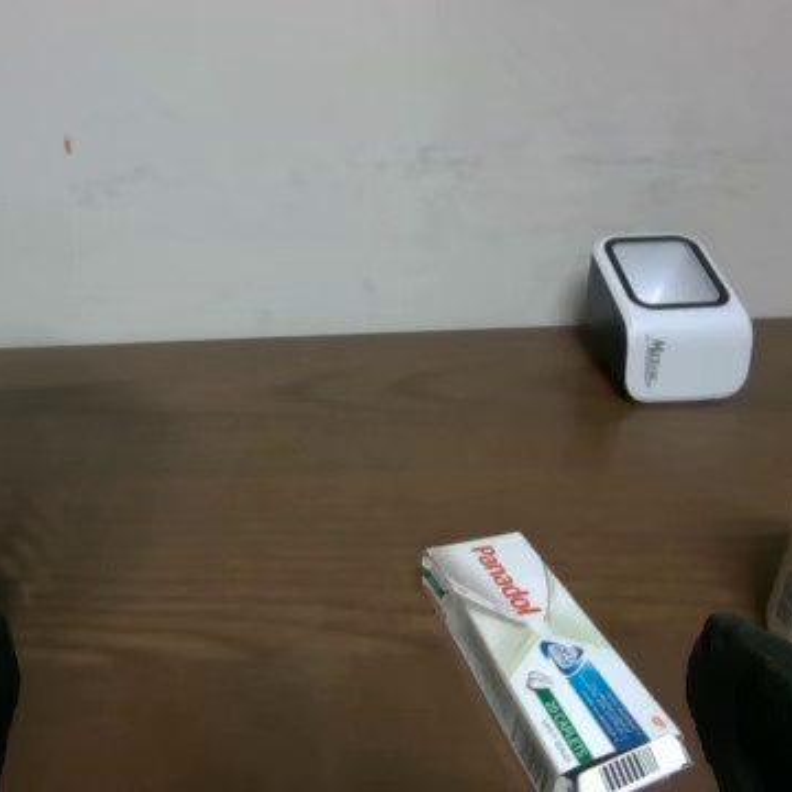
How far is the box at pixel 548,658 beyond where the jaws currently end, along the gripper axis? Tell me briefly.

The box at pixel 548,658: 135 mm.

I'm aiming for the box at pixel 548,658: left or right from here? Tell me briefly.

Easy: right.

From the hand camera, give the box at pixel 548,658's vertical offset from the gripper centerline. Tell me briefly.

Should be 143 mm down.

